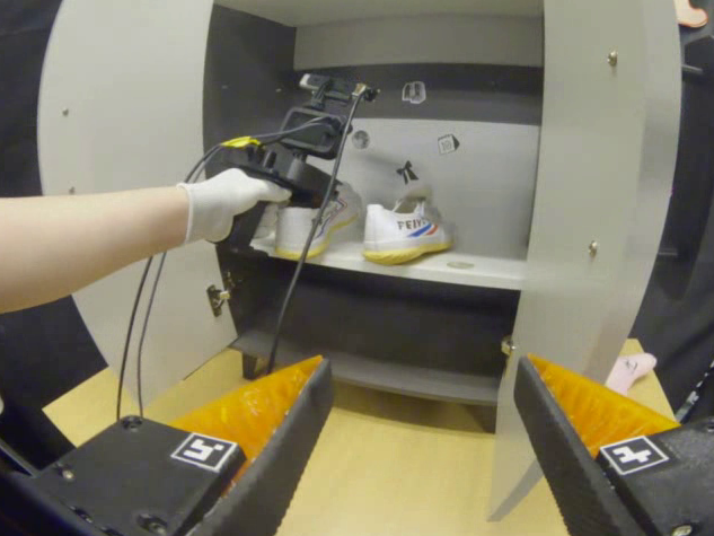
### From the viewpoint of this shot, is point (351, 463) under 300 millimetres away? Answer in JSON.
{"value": false}

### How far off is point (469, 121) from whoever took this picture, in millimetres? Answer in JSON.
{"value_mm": 568}

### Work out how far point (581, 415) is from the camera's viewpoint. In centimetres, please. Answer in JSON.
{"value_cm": 9.1}

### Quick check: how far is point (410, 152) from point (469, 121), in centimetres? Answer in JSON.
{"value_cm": 13.2}

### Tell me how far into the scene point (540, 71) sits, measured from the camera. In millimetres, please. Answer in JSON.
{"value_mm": 473}

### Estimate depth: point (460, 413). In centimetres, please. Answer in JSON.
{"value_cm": 57.4}

